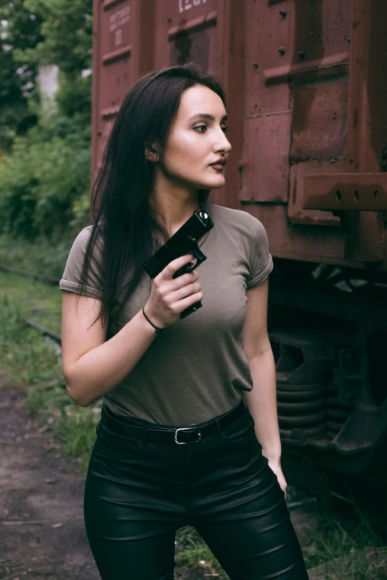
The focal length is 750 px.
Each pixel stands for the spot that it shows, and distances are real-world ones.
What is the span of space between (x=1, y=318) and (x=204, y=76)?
7514 millimetres

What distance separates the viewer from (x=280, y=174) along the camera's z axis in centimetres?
318

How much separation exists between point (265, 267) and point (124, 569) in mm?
881

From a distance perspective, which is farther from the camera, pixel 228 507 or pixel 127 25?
pixel 127 25

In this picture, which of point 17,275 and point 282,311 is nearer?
point 282,311

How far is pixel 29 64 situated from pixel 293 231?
2298 cm

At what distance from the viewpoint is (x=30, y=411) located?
603cm

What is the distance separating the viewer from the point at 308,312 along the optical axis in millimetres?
3887

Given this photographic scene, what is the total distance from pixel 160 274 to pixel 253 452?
0.61 meters

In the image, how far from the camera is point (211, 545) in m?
1.96

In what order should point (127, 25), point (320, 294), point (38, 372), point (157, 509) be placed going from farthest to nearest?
point (38, 372), point (127, 25), point (320, 294), point (157, 509)

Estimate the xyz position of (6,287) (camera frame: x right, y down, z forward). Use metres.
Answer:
(-3.06, -0.04, 12.32)

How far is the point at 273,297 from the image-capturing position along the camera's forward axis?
12.7 ft

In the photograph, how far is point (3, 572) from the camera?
11.7 feet

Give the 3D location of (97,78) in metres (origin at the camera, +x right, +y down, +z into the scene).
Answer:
(-0.71, -1.57, 5.60)

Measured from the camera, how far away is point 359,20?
2.55 metres

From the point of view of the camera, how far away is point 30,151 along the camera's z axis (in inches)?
703

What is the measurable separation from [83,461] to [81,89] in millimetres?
12698

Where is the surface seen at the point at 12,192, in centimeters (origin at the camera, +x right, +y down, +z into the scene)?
(-419, -227, 1748)

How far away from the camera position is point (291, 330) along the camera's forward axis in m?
3.75

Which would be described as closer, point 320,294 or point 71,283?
point 71,283

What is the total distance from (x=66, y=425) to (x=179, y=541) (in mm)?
1864

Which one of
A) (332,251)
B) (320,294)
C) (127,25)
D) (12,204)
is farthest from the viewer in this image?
(12,204)
